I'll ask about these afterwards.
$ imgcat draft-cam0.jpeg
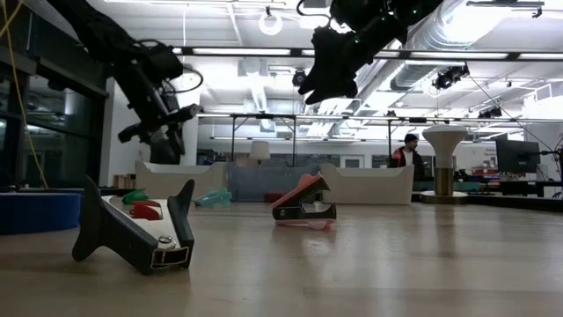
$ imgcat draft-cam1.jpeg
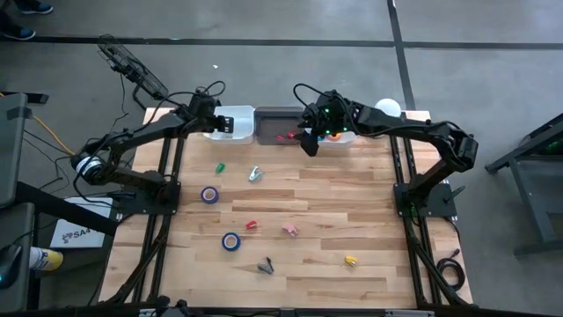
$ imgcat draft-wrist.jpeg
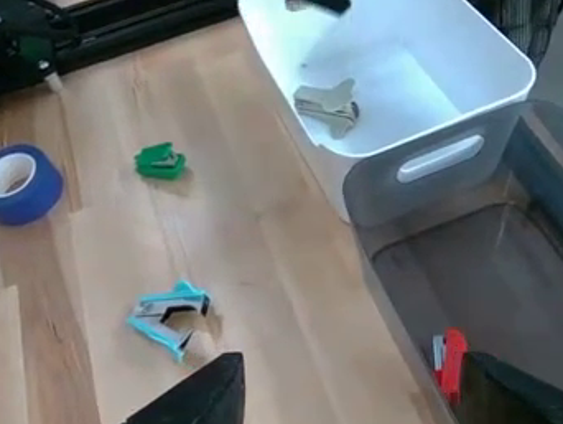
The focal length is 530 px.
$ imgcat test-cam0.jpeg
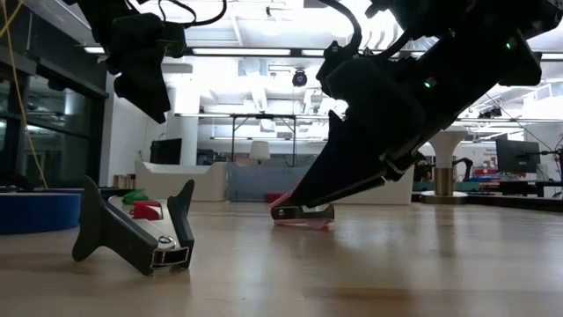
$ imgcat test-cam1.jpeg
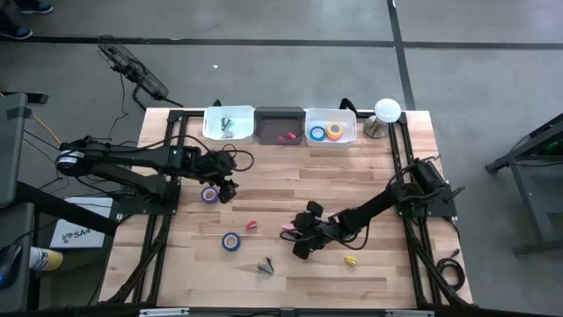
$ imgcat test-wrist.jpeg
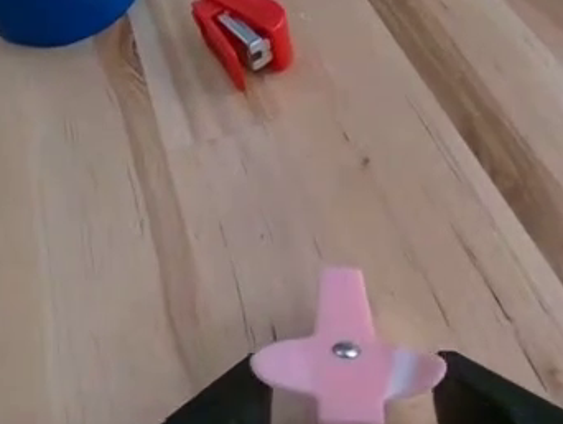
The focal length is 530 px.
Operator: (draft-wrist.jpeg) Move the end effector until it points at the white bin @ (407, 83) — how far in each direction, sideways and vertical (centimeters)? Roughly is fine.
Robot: right 7 cm; up 6 cm
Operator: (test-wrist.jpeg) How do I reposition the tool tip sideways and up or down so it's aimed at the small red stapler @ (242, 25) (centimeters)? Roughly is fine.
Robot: left 3 cm; up 7 cm
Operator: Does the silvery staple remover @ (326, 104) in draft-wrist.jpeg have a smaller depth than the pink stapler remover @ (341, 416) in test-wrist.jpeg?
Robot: no
